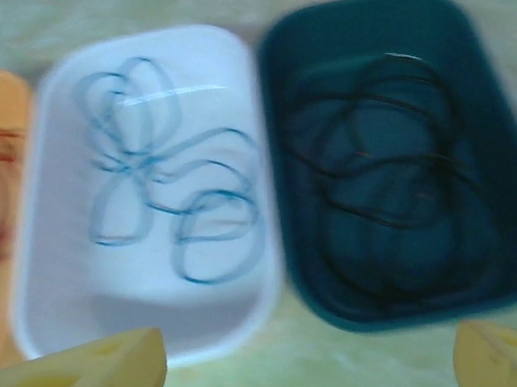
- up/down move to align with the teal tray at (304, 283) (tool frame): 8.2 cm down.
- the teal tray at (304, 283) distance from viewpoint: 24.0 cm.
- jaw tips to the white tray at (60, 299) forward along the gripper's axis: 14.8 cm.
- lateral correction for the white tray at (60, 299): Left.
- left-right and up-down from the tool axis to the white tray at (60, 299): 16.4 cm left / 11.4 cm down.
